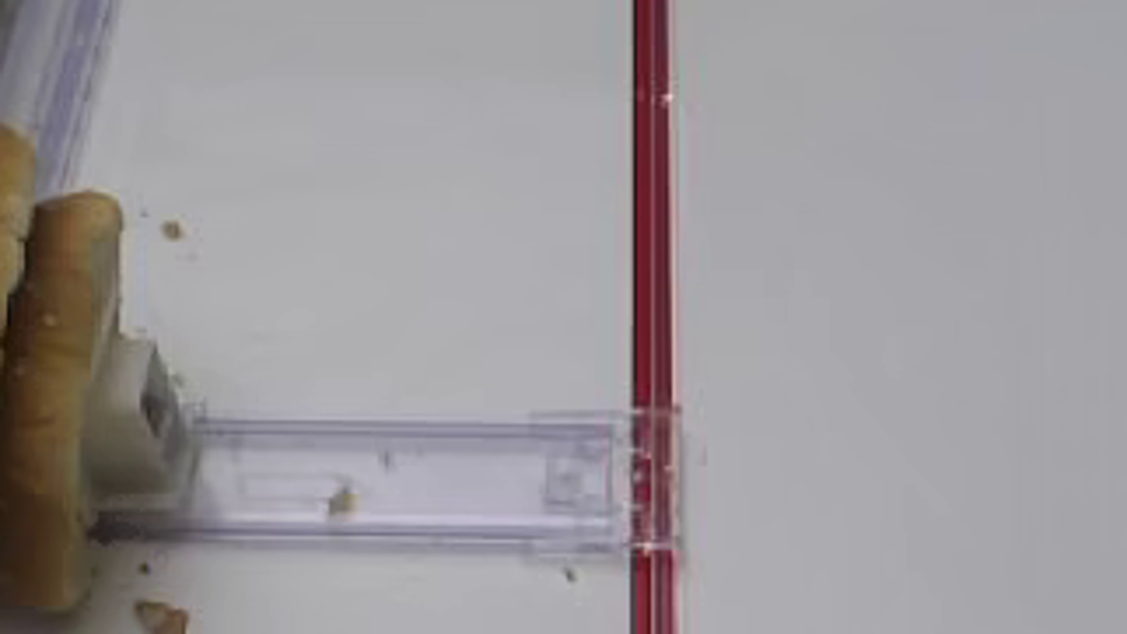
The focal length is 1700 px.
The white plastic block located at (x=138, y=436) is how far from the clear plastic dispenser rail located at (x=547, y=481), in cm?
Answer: Looks like 9.5 centimeters.
